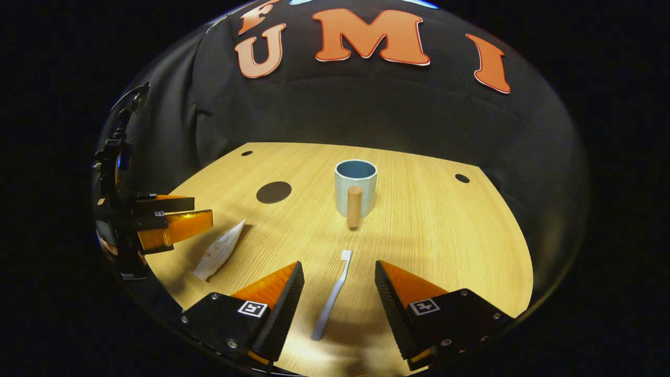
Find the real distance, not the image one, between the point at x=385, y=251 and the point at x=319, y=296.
approx. 5.0 inches
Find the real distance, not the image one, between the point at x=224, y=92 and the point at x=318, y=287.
approx. 33.8 inches
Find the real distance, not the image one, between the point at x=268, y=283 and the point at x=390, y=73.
approx. 22.3 inches
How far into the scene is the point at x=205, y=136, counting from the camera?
approx. 22.0 inches
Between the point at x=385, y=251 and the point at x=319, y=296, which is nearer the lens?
the point at x=319, y=296
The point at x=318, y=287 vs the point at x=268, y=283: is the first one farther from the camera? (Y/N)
Y
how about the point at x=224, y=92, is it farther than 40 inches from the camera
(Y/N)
N
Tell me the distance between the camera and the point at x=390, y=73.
approx. 13.6 inches
